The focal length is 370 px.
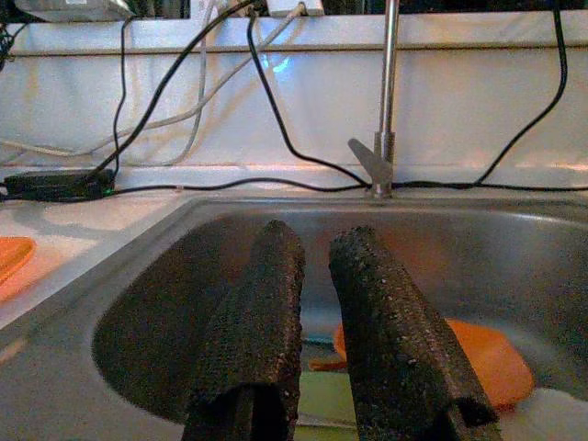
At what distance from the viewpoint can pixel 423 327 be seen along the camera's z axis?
0.063m

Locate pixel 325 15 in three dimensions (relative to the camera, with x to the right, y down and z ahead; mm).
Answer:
(42, -259, 470)

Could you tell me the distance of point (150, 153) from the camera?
1.820 ft

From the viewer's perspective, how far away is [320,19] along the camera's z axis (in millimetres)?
469

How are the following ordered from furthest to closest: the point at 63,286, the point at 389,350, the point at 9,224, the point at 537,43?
1. the point at 537,43
2. the point at 9,224
3. the point at 63,286
4. the point at 389,350

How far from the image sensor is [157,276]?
1.035 ft

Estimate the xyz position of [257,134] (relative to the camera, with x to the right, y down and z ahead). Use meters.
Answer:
(-0.052, -0.119, 0.537)

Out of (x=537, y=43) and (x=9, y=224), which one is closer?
(x=9, y=224)

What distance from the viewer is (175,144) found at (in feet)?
1.802

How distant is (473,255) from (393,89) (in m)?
0.236

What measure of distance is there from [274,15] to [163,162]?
0.265 m

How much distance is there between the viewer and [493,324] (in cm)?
46.3

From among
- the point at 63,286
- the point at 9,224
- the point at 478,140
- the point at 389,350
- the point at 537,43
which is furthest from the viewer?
the point at 478,140

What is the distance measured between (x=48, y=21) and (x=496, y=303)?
2.305ft

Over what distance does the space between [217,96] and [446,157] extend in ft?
1.135

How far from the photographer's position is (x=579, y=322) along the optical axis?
1.319 feet

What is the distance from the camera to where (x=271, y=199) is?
0.488 metres

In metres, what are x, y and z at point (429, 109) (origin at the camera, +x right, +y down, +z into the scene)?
(0.195, -0.152, 0.521)

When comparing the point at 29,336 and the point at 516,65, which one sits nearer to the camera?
the point at 29,336

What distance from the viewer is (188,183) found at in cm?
55.2

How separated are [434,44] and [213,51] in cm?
29.3

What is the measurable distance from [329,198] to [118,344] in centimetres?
32.3
